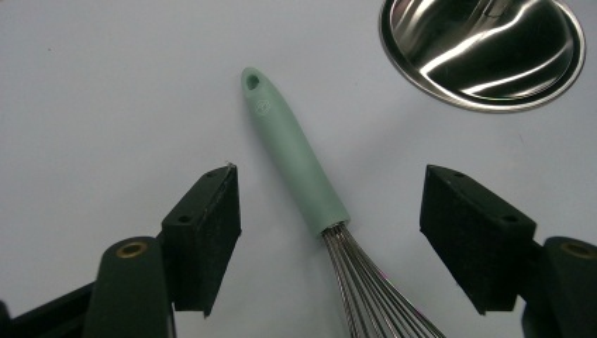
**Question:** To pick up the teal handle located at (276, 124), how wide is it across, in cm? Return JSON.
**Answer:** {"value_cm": 2.3}

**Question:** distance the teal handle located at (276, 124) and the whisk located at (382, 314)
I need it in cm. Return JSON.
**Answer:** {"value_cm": 11.7}

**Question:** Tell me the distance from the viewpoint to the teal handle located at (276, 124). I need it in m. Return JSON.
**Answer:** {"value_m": 0.179}

